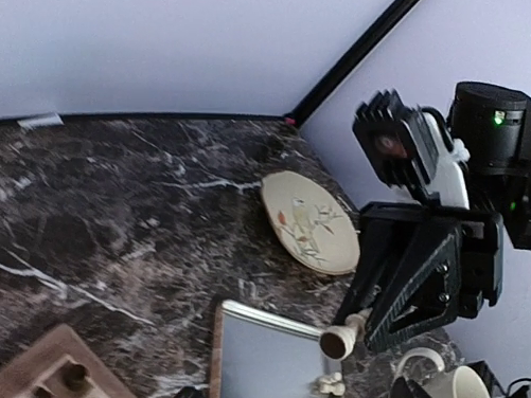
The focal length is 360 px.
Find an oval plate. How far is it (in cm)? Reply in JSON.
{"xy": [314, 229], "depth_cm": 58.3}
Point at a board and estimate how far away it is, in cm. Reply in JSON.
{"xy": [59, 366], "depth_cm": 22.3}
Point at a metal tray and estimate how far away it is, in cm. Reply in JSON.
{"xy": [269, 361], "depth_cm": 38.5}
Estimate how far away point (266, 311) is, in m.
0.430
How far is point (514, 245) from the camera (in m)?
0.250
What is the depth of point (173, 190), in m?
0.453
